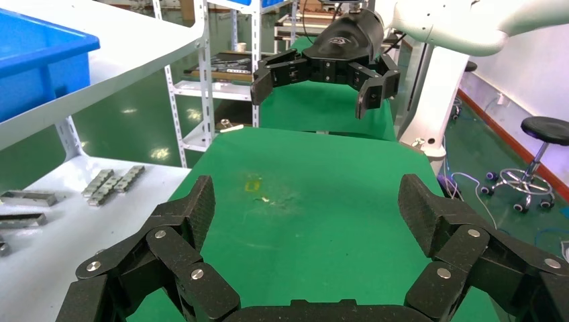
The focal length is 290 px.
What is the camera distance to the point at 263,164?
697 millimetres

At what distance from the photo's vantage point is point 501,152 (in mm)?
2304

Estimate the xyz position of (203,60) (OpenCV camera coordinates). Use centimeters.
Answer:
(-18.6, -23.9, 66.5)

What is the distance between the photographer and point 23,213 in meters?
0.617

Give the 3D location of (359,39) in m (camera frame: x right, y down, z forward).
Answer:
(0.085, -0.143, 0.332)

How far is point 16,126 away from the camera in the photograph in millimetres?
279

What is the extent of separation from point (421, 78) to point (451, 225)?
1.593 metres

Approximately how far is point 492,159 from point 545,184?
35.8 centimetres

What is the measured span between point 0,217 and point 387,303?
76.7 cm

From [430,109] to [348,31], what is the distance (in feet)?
4.463

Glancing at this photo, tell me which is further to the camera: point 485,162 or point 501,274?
point 485,162

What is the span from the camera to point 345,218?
564 mm

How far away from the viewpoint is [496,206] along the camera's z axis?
179.3 cm

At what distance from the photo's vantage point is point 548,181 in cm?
199.7

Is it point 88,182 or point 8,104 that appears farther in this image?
point 88,182

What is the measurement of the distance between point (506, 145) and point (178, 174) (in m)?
2.682

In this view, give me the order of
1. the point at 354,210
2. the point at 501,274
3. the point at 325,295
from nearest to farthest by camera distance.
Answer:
the point at 501,274, the point at 325,295, the point at 354,210

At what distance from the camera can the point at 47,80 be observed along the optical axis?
11.80 inches

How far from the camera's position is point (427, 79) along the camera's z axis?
57.40 inches

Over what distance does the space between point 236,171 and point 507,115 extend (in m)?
2.700

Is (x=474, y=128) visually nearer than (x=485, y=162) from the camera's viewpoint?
No

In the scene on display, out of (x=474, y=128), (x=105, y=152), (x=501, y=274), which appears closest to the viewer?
(x=501, y=274)

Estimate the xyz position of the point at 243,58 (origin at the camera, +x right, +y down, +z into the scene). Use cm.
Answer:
(-22.0, -56.4, 155.2)
